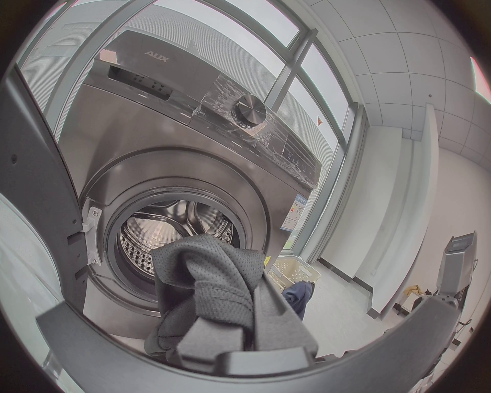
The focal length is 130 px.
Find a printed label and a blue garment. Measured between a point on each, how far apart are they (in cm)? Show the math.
Printed label: at (297, 208), depth ~ 37.8 cm
Blue garment: at (297, 295), depth ~ 49.2 cm
Offset across the image ~ 42.5 cm
Depth offset = 49.2 - 37.8 = 11.4 cm
Distance = sqrt(offset across the image**2 + depth offset**2) = sqrt(42.5**2 + 11.4**2) = 44.0 cm
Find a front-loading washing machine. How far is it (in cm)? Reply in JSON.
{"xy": [171, 152], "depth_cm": 19.3}
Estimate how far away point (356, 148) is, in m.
1.667
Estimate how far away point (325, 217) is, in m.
1.817
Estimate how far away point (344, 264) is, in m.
1.708
